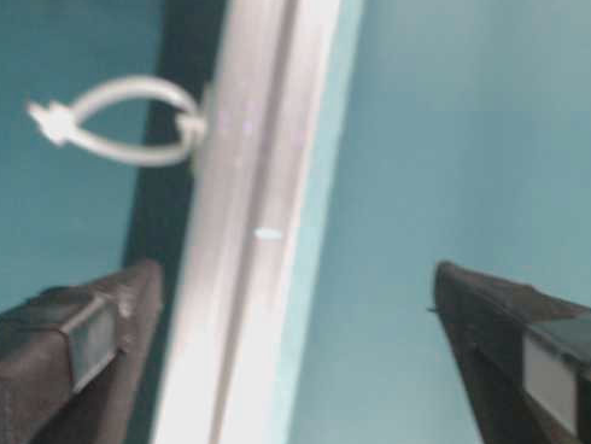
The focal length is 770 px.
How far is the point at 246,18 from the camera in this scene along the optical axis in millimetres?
238

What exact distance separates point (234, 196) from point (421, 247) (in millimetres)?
79

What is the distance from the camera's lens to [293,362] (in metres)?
0.271

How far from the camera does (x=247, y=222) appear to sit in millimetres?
241

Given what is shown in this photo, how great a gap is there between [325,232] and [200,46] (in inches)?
3.18

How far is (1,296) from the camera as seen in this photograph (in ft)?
0.920

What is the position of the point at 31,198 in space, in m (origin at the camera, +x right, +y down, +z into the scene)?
(-0.096, -0.009, 0.280)

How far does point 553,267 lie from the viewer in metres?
0.280

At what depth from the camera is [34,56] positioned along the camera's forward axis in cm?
27.5

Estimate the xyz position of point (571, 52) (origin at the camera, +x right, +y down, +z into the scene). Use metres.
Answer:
(0.100, -0.061, 0.278)

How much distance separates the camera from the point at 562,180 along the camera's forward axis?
0.280 metres

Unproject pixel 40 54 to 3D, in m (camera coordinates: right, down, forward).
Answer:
(-0.091, -0.059, 0.275)

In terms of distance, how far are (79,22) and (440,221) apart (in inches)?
5.84

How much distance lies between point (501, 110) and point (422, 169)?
0.036 m

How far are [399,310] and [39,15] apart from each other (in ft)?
0.546

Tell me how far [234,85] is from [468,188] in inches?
3.83

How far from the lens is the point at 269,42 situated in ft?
0.780

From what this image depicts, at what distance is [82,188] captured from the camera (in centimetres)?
28.0
